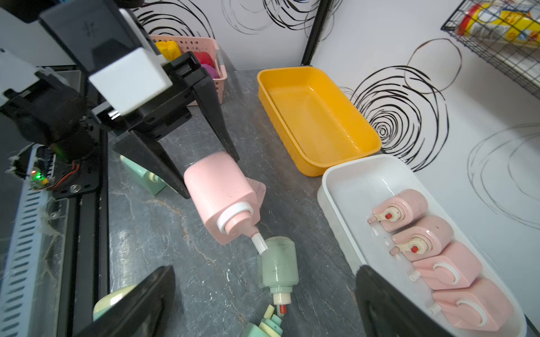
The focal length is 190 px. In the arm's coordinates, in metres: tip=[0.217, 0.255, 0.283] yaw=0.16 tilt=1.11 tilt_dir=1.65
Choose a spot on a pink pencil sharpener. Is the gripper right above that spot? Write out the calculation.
Pink pencil sharpener: at (219, 195)
Spot straight below the gripper: (237, 305)
Gap right in the picture ≈ -0.034 m
Gap up in the picture ≈ 0.065 m
Picture right, in the arm's axes = (cos(yaw), sin(yaw)) = (cos(0.16), sin(0.16)) = (0.987, 0.159)
Picture up, in the arm's axes = (-sin(yaw), cos(yaw)) = (-0.159, 0.987)
Move = gap right × picture right + gap up × picture up = -0.034 × (0.987, 0.159) + 0.065 × (-0.159, 0.987) = (-0.044, 0.059) m
New position = tip + move = (0.217, 0.255) + (-0.044, 0.059) = (0.173, 0.314) m
Length of the move = √((-0.044)² + 0.059²) = 0.074 m
Lined up (within 0.02 m)? 0.074 ≥ 0.02, so no
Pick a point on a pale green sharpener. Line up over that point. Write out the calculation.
Pale green sharpener: at (277, 266)
Spot straight below the gripper: (237, 305)
Gap right in the picture ≈ 0.050 m
Gap up in the picture ≈ 0.042 m
Picture right, in the arm's axes = (cos(yaw), sin(yaw)) = (cos(0.16), sin(0.16)) = (0.987, 0.159)
Picture up, in the arm's axes = (-sin(yaw), cos(yaw)) = (-0.159, 0.987)
Move = gap right × picture right + gap up × picture up = 0.050 × (0.987, 0.159) + 0.042 × (-0.159, 0.987) = (0.043, 0.049) m
New position = tip + move = (0.217, 0.255) + (0.043, 0.049) = (0.260, 0.304) m
Length of the move = √(0.043² + 0.049²) = 0.065 m
Lined up before the move (within 0.02 m)? 0.065 ≥ 0.02, so no
